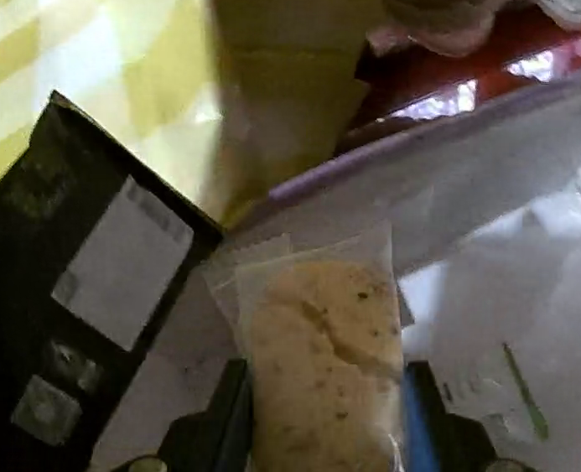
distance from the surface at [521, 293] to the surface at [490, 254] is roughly 31mm
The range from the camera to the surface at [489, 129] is 222mm.
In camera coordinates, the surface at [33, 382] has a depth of 98mm.
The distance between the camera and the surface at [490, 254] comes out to 300mm.
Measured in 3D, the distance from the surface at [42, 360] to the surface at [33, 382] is 5mm.
